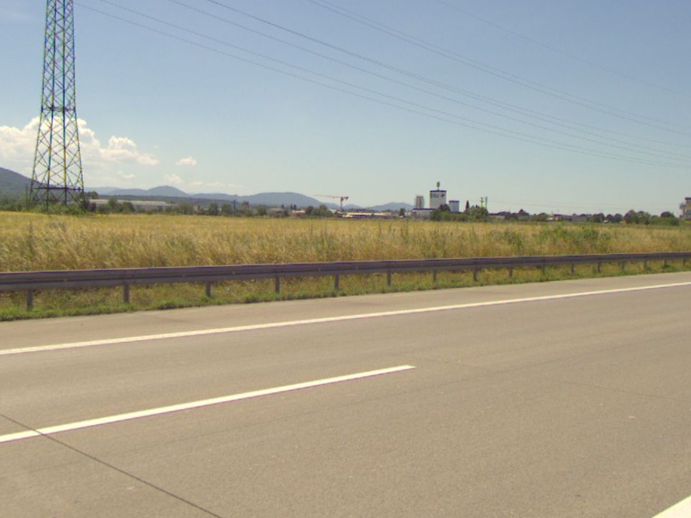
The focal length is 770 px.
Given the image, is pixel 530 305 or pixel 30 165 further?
pixel 30 165

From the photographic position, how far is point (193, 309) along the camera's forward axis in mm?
14031

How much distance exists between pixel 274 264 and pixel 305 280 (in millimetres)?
3387

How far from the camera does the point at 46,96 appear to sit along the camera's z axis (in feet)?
222

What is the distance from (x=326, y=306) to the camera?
14.9 metres

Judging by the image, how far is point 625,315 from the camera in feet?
46.5

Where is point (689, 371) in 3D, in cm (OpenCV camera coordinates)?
(358, 112, 871)

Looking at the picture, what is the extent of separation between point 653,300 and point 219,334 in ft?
34.8

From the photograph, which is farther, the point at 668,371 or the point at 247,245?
the point at 247,245

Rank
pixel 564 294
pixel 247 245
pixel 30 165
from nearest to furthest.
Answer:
pixel 564 294, pixel 247 245, pixel 30 165

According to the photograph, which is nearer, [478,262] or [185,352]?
[185,352]

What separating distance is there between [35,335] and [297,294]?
7.47 metres

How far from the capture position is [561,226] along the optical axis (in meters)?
36.0

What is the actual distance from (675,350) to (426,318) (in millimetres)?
4052

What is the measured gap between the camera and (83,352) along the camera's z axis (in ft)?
29.2

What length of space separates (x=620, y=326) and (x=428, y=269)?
41.9 feet

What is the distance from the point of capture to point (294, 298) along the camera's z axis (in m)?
16.5

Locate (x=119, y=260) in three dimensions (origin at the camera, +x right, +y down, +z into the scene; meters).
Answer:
(-5.23, 0.05, 17.35)

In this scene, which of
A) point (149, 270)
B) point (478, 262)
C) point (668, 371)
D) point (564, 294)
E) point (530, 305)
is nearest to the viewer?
point (668, 371)

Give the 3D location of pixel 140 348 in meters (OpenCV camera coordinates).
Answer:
(-2.56, 1.08, 9.40)

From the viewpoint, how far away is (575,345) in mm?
10432

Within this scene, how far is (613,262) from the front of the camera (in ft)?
112

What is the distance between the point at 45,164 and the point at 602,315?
65.0m
